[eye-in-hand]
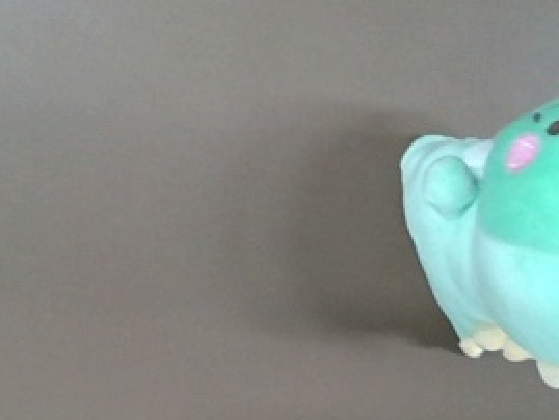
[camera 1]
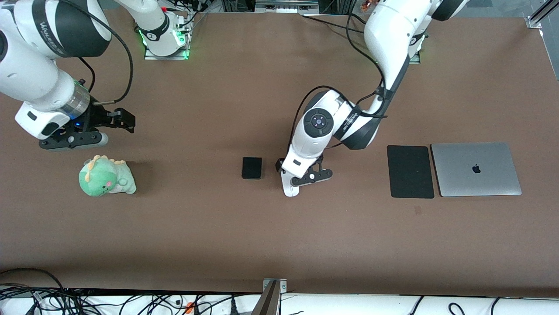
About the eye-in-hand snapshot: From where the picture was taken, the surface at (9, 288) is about forty-eight centimetres away.
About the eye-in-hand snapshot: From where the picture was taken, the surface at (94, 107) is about forty-seven centimetres away.
